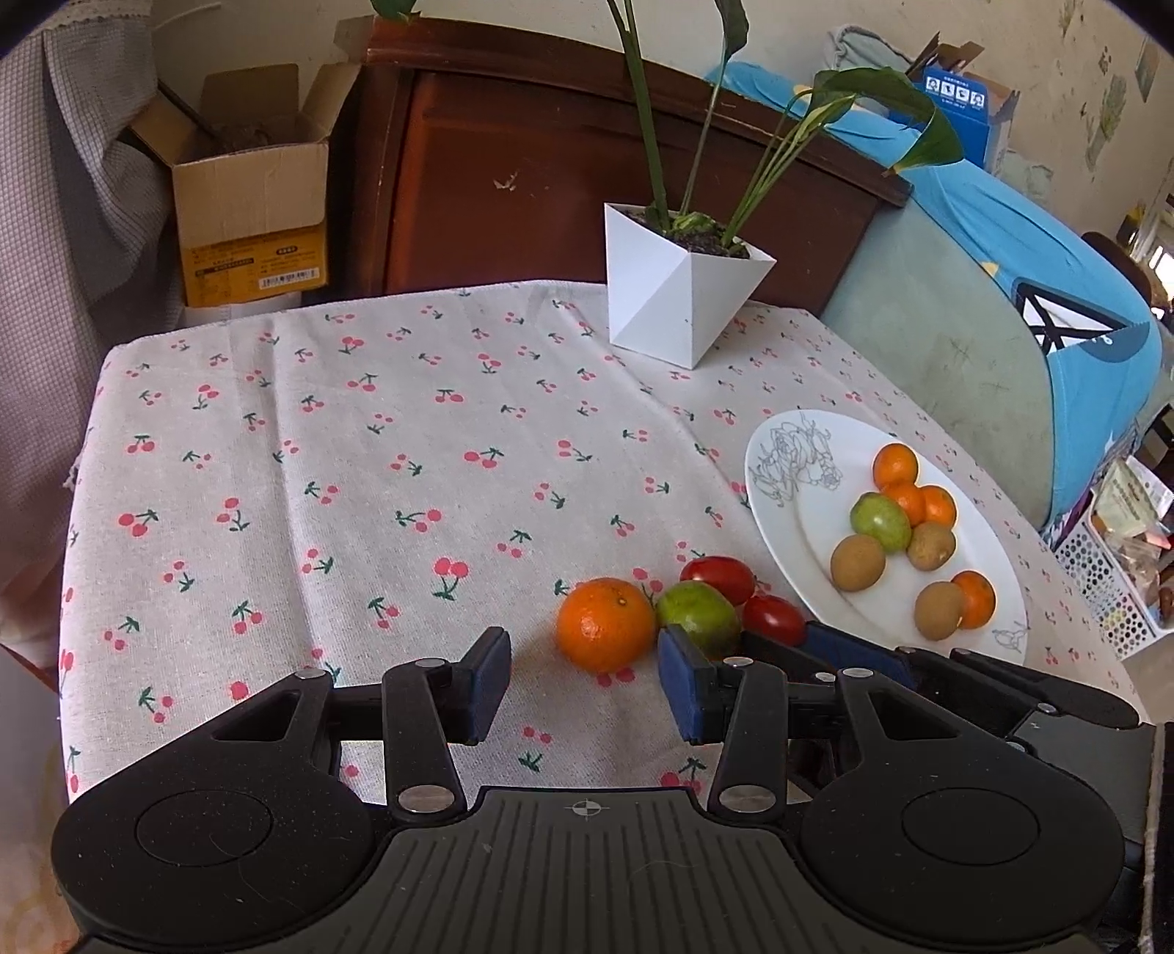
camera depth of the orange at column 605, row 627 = 0.17 meters.
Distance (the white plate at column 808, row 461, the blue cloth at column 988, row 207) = 0.35 meters.
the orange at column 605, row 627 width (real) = 0.03 meters.
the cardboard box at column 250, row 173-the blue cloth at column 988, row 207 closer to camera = The cardboard box.
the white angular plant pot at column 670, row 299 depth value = 0.30 meters.
